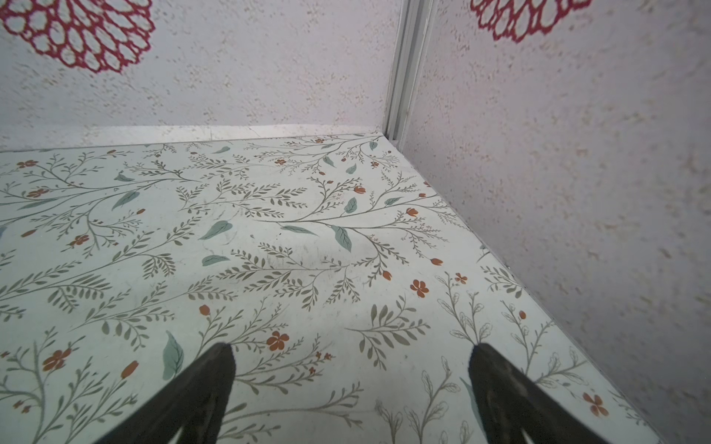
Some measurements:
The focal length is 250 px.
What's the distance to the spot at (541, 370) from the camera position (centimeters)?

It's about 18.5 cm away.

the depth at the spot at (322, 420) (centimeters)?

That's 15.2 cm.

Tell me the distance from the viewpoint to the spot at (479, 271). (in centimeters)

Approximately 25.0 cm.

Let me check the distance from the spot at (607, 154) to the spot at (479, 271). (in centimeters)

14.3 cm or so.

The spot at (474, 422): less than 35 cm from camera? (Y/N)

Y

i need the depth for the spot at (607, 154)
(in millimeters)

That's 215 mm.

